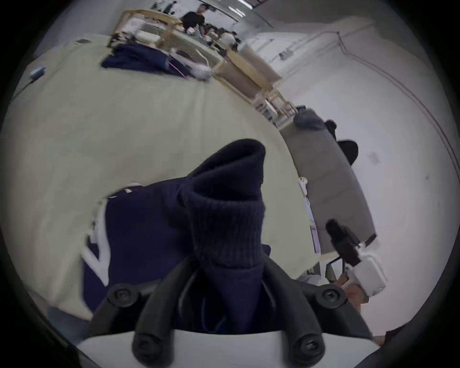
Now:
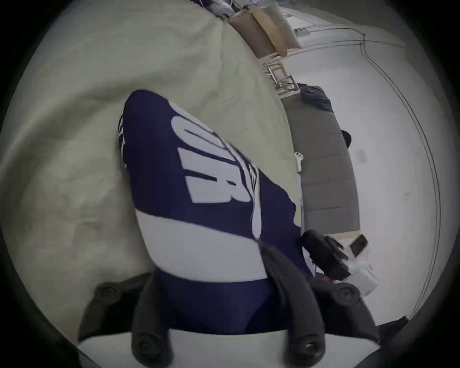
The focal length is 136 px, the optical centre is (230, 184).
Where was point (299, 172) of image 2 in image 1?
[306, 195]
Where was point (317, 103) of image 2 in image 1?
[310, 126]
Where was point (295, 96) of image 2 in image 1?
[291, 124]
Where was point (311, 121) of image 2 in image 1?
[309, 144]
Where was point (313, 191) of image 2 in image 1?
[322, 210]
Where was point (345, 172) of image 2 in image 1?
[349, 183]
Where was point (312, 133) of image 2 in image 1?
[311, 155]
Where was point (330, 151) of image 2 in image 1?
[330, 168]
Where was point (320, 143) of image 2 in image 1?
[321, 163]
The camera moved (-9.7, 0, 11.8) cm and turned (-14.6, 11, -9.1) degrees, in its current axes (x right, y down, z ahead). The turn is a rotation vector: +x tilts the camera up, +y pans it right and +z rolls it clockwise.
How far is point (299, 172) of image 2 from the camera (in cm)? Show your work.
In image 1: (306, 195)
Lens distortion: too large to triangulate
Depth ≈ 78.6 cm
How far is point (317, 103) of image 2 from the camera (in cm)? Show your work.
In image 1: (310, 126)
Lens distortion: too large to triangulate
Depth ≈ 76.6 cm
